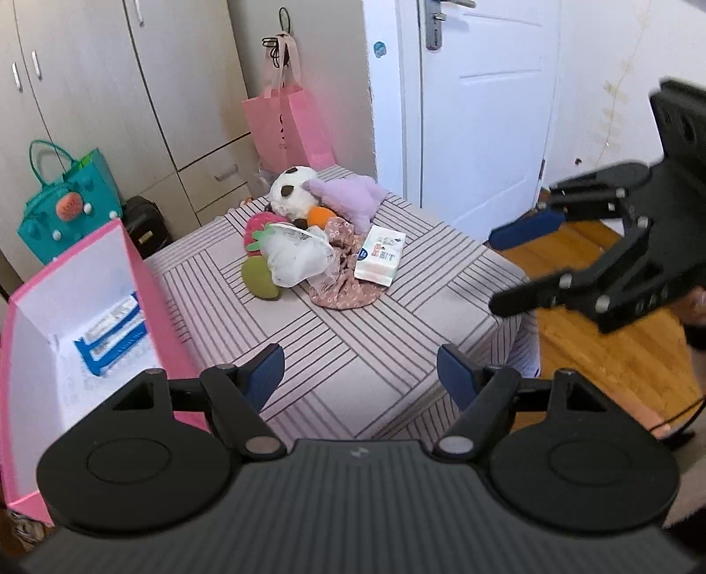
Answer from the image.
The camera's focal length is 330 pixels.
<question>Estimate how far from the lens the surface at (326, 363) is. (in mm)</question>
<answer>295</answer>
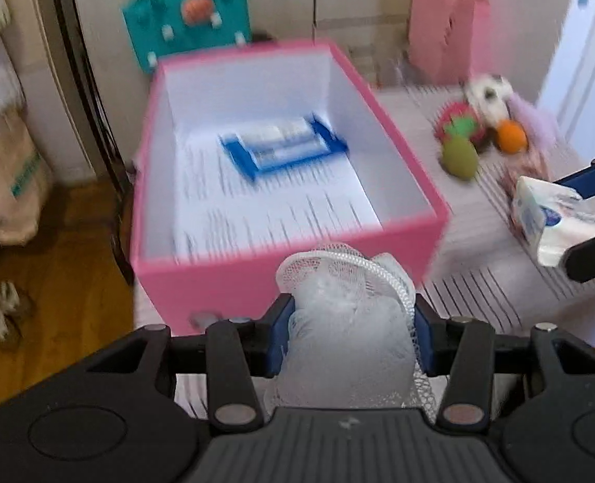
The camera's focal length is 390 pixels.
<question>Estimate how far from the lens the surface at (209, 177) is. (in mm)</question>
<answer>418</answer>
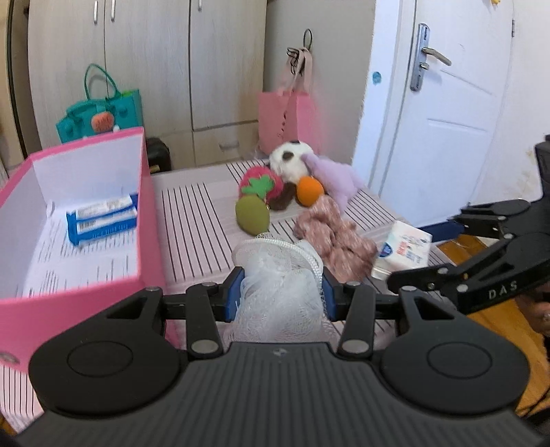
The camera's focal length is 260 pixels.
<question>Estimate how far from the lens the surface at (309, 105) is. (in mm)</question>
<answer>769</answer>
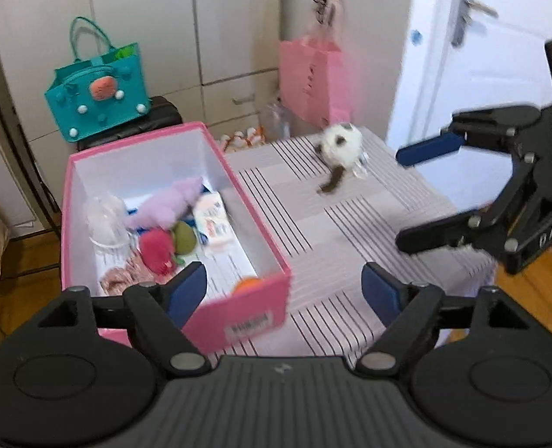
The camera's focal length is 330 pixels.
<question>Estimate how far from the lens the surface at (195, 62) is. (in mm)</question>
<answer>1052</answer>
